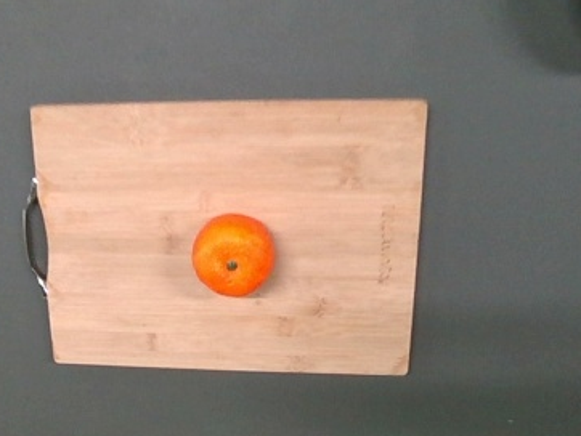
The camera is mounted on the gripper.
1. depth from camera for the point at (x=201, y=387)
a) 258 cm
b) 27 cm
c) 122 cm
d) 57 cm
d
2. How far is the point at (x=134, y=117) from me, looking through this camera?
a) 28 cm
b) 52 cm
b
3. what is distance of the point at (x=66, y=137) to the camera
a) 52 cm
b) 37 cm
a
4. Depth to the point at (x=219, y=406), please.
a) 58 cm
b) 32 cm
a
5. How far does the point at (x=456, y=266) lie from the point of view of this shot?
a) 101 cm
b) 55 cm
b
6. The point at (x=55, y=435) — depth?
a) 145 cm
b) 92 cm
c) 58 cm
c
7. How far from the camera would you say the point at (x=434, y=197) is?
a) 54 cm
b) 15 cm
c) 28 cm
d) 8 cm
a
